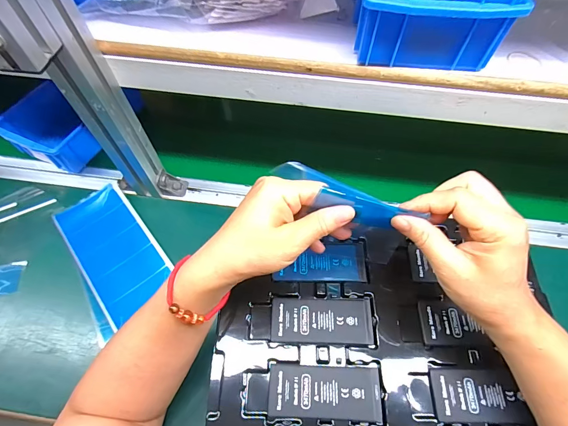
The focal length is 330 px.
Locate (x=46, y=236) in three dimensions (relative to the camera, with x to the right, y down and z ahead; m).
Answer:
(-0.342, 0.034, 0.470)

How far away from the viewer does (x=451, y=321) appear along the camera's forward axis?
323 mm

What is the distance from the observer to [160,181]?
1.624ft

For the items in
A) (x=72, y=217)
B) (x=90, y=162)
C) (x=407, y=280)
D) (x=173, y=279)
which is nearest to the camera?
(x=173, y=279)

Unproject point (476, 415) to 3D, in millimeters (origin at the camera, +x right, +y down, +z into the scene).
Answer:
(170, 179, 287)

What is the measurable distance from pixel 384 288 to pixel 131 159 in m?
0.355

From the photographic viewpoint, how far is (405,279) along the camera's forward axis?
343 millimetres

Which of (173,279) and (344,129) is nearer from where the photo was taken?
(173,279)

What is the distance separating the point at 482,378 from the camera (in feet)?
0.986

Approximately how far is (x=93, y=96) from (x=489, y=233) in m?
0.387

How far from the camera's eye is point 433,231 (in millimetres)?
249

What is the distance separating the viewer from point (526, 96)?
1.041 feet

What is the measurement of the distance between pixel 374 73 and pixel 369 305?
0.232m

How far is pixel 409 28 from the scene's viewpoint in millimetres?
277

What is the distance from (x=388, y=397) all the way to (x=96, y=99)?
41.3 centimetres

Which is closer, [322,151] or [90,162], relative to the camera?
[90,162]

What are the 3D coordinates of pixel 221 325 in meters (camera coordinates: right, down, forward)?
(-0.069, 0.124, 0.359)

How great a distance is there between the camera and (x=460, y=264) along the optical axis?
23.7 cm

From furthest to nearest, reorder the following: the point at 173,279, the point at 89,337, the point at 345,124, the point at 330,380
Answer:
the point at 345,124, the point at 89,337, the point at 330,380, the point at 173,279

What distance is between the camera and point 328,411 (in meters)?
0.289

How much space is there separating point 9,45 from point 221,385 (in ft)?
1.081

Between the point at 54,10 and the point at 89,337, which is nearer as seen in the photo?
the point at 54,10
